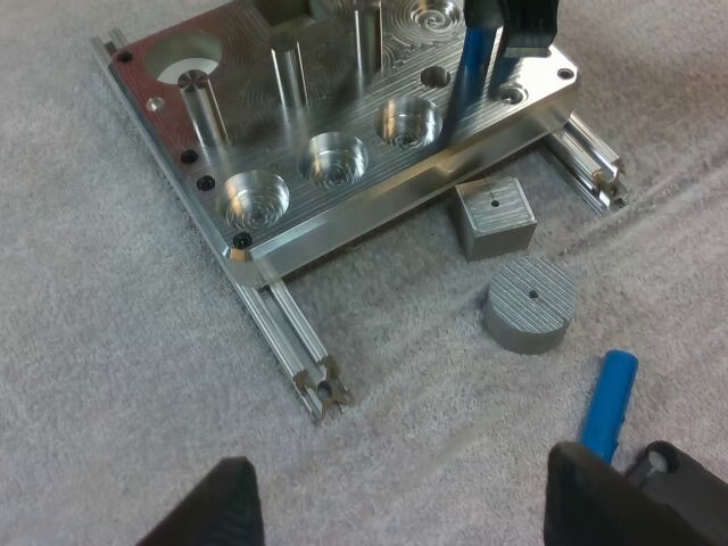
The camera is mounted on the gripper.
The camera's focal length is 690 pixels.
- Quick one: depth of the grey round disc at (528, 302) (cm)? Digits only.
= 38.4
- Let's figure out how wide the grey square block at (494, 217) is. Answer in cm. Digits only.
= 4.6
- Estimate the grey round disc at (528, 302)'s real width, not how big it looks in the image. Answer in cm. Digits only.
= 4.8
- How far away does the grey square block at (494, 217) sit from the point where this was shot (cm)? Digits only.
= 41.1
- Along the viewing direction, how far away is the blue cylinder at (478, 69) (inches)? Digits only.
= 16.9
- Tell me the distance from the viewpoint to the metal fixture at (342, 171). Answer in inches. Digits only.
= 15.8
